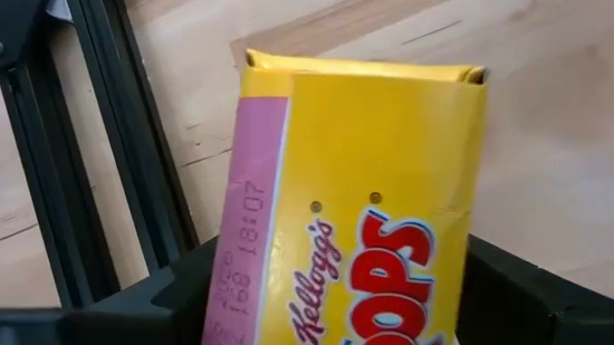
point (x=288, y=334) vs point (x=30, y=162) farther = Point (x=30, y=162)
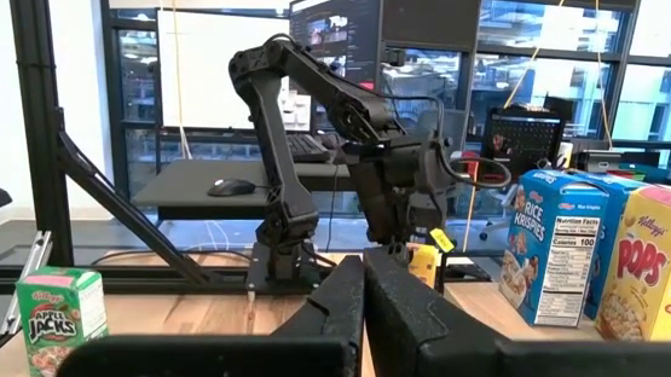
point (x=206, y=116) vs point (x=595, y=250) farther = Point (x=206, y=116)
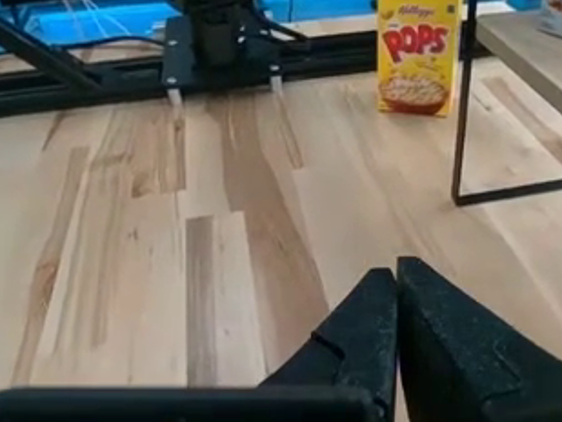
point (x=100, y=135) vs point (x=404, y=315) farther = Point (x=100, y=135)
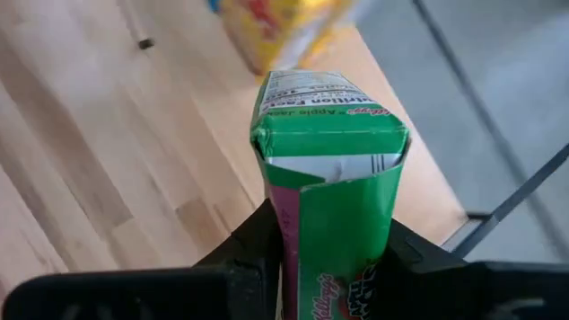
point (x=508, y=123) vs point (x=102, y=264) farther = Point (x=508, y=123)
